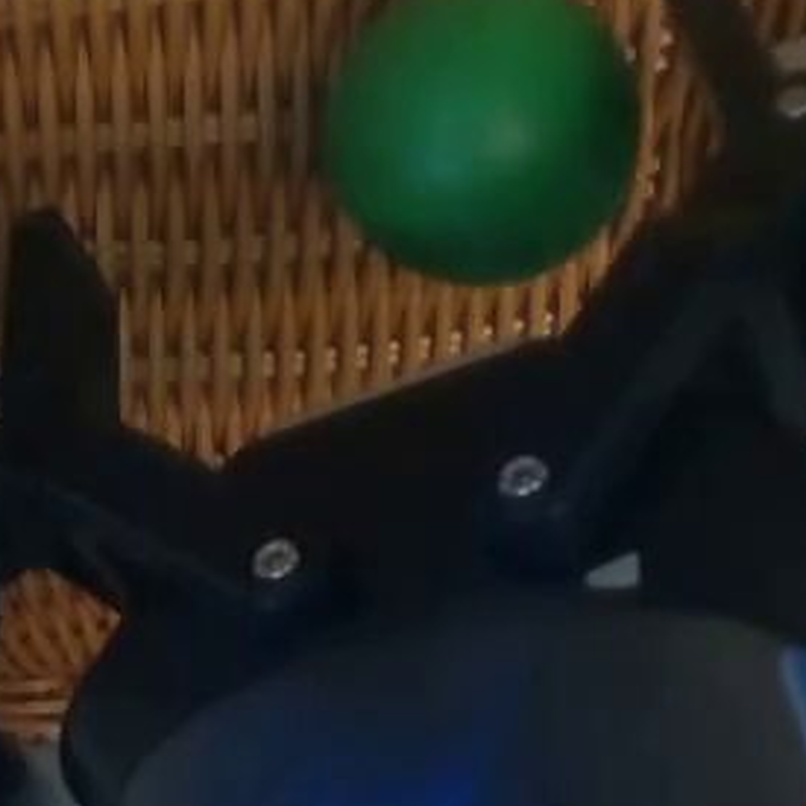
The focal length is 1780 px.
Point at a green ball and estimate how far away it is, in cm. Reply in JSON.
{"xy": [485, 101], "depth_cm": 23.4}
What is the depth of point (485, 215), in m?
0.238
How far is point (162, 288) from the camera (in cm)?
29.4
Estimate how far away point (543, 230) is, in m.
0.240
